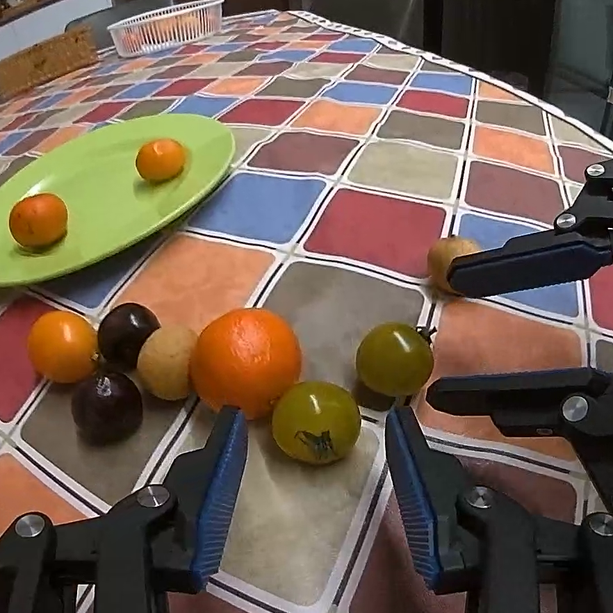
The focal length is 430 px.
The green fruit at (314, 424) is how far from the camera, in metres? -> approximately 0.128 m
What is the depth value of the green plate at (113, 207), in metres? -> approximately 0.263 m
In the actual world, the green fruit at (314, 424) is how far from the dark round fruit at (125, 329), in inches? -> approximately 3.5 in
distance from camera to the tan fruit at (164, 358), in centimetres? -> approximately 15.0 cm
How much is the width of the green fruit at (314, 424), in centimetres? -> approximately 2.8 cm
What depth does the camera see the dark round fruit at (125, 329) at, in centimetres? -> approximately 16.2 cm
